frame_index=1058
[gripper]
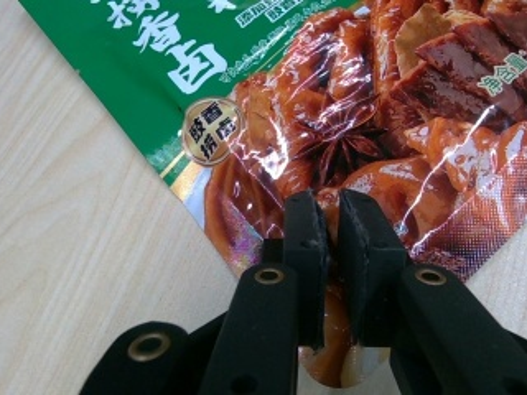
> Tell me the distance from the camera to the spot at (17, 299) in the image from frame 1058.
Approximately 13.4 cm
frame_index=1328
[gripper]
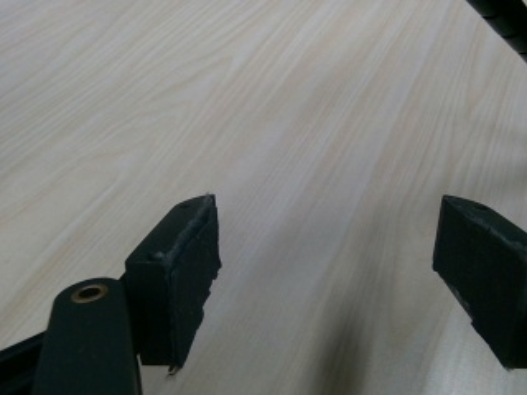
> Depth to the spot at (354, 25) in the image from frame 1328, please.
Approximately 28.6 cm
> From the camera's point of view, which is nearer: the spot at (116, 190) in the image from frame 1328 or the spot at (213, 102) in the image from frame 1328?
The spot at (116, 190) in the image from frame 1328
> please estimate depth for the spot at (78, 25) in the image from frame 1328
Approximately 30.8 cm
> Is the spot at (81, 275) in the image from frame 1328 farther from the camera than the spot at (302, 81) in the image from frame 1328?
No
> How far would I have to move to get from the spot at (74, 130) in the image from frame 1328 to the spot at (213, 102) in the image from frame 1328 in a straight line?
Approximately 8.5 cm
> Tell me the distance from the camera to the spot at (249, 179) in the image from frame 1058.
Approximately 11.9 cm
